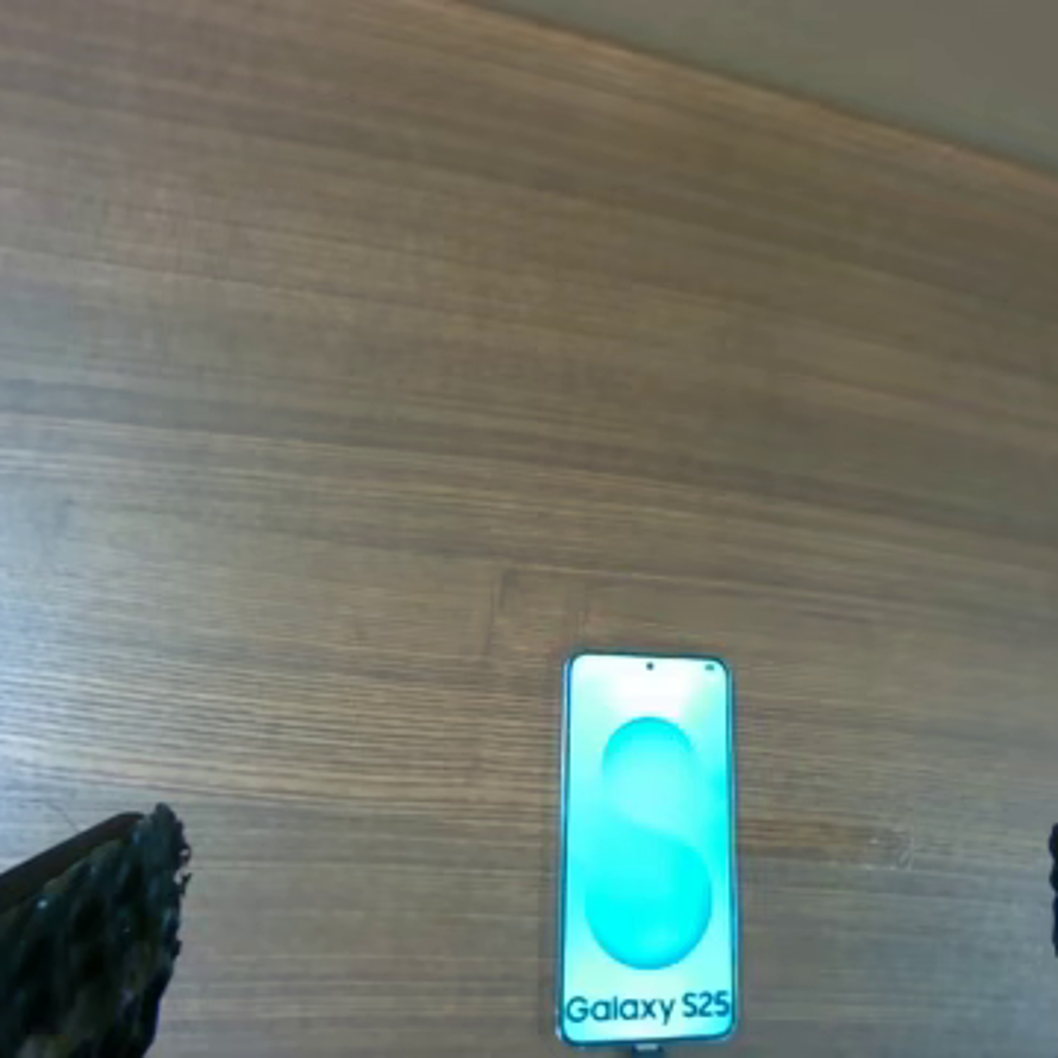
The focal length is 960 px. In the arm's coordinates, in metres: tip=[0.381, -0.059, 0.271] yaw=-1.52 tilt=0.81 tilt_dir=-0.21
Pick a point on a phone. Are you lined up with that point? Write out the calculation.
Phone: at (648, 753)
Going straight down, the gripper lands at: (423, 847)
Gap right in the image ≈ 0.085 m
Gap up in the image ≈ 0.037 m
Image right, in the arm's axes = (cos(yaw), sin(yaw)) = (cos(-1.52), sin(-1.52)) = (0.051, -0.999)
Image up, in the arm's axes = (-sin(yaw), cos(yaw)) = (0.999, 0.051)
Move = gap right × image right + gap up × image up = 0.085 × (0.051, -0.999) + 0.037 × (0.999, 0.051) = (0.041, -0.083) m
Goal = tip + move = (0.381, -0.059) + (0.041, -0.083) = (0.422, -0.142) m
Distance to move = √(0.041² + (-0.083)²) = 0.093 m
Lined up (within 0.02 m)? 0.093 ≥ 0.02, so no
